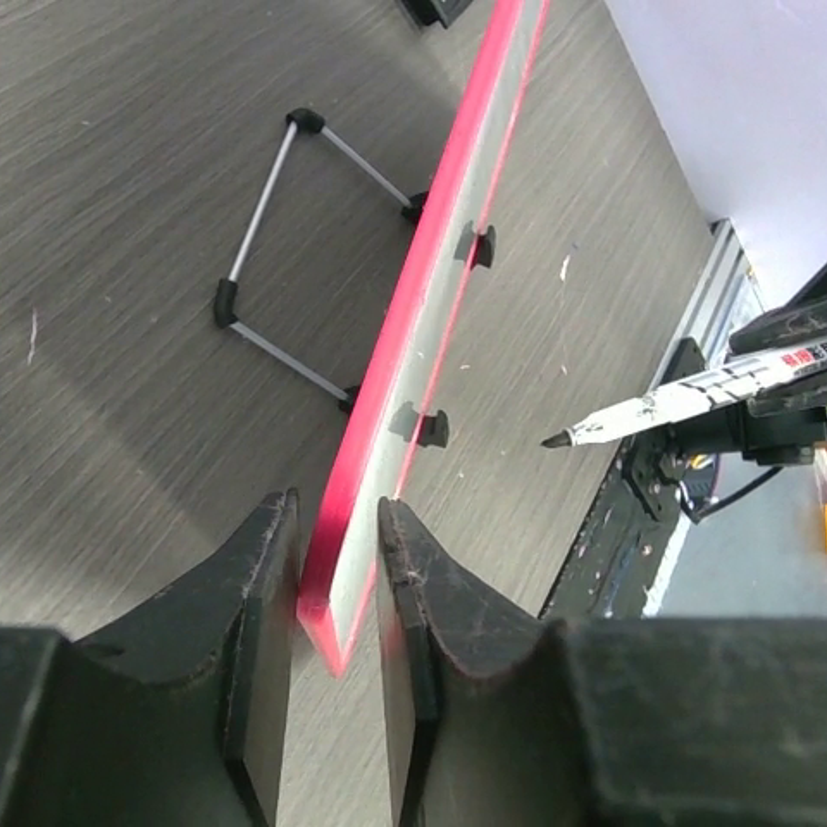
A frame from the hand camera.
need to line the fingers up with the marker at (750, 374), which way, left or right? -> To center on the marker at (750, 374), the arm must translate right.
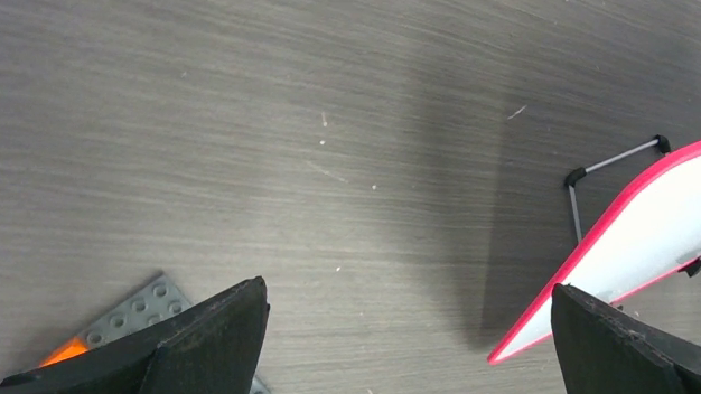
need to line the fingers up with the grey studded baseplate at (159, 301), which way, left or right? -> To center on the grey studded baseplate at (159, 301), the arm must translate left.
